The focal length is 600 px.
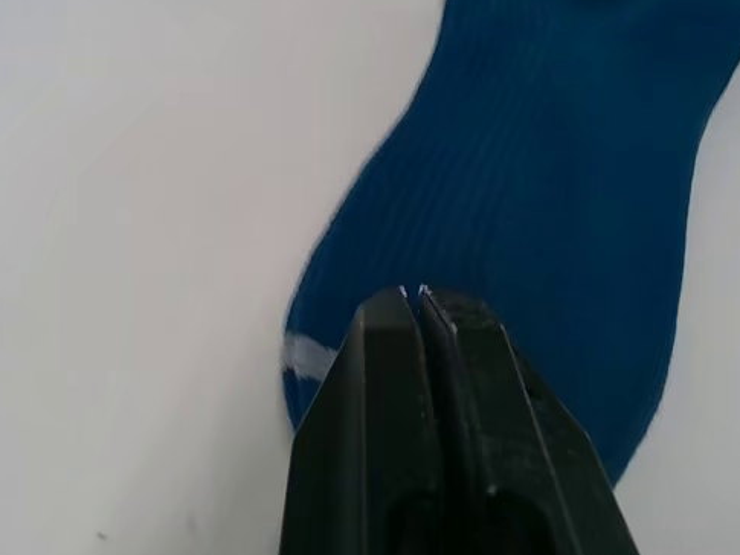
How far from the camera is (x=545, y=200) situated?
0.133 metres

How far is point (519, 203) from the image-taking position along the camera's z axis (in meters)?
0.132

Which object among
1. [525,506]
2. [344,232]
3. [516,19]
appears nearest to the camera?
[525,506]

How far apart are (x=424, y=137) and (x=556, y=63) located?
47mm

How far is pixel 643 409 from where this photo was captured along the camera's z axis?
0.113m

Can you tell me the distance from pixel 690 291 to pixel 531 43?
3.27 inches

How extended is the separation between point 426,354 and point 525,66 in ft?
0.380

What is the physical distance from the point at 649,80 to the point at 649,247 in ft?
0.193

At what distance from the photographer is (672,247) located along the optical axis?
13.0 cm

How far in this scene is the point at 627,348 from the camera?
0.379ft

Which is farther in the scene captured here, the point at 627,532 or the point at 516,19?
the point at 516,19

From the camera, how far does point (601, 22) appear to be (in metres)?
0.175

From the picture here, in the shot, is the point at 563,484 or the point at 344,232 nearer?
the point at 563,484

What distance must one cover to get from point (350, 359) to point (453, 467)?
1.7cm

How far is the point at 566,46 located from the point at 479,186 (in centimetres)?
6.3

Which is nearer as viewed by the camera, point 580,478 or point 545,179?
point 580,478

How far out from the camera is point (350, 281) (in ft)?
0.396

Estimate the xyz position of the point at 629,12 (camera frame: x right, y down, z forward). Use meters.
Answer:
(0.078, -0.080, 0.177)

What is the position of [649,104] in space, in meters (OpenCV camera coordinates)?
(0.073, -0.045, 0.154)

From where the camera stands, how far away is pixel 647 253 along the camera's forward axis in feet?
0.418

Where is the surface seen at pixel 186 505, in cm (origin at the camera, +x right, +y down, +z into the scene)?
(-3.6, 4.4, 11.7)

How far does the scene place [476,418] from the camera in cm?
6.2

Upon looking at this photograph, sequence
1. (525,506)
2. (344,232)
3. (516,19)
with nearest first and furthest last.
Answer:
(525,506) → (344,232) → (516,19)
